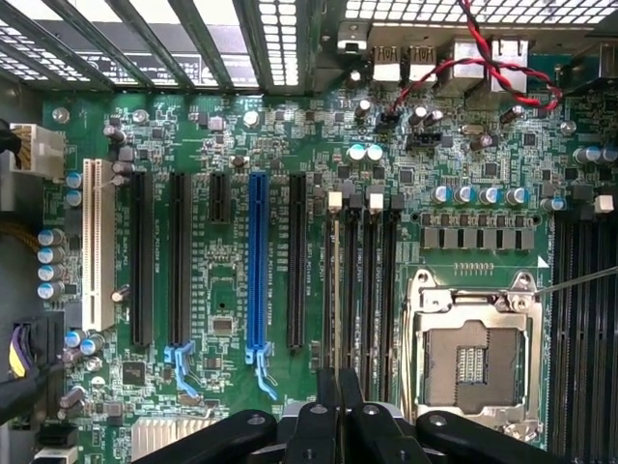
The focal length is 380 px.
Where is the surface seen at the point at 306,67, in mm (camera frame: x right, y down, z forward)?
(-1, -75, 169)

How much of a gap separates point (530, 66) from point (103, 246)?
9.35 inches

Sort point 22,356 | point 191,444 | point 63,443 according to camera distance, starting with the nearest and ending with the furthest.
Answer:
point 191,444 < point 22,356 < point 63,443

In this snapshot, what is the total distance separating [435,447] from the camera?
95 millimetres

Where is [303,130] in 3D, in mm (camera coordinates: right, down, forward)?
(-2, -56, 203)

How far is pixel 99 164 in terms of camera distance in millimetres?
186

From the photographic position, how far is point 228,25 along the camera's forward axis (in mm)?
202

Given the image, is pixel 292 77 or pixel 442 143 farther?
pixel 442 143

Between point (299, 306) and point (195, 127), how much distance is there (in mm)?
111

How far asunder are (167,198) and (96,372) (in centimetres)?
10.2

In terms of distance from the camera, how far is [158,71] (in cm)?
19.7

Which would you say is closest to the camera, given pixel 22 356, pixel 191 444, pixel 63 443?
pixel 191 444

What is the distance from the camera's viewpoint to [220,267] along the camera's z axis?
20.4 cm

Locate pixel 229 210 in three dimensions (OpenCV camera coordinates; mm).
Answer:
(-42, -14, 201)

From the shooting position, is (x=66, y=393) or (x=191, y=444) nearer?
(x=191, y=444)

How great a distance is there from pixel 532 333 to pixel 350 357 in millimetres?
101

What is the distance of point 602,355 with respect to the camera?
20.5cm

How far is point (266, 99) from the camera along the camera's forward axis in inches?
7.96

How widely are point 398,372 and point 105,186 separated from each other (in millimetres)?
181

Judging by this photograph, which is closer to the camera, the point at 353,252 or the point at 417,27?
the point at 417,27

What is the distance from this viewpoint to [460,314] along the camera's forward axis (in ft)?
0.666

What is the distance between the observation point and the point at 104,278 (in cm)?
19.1

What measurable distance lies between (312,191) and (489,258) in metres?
0.103
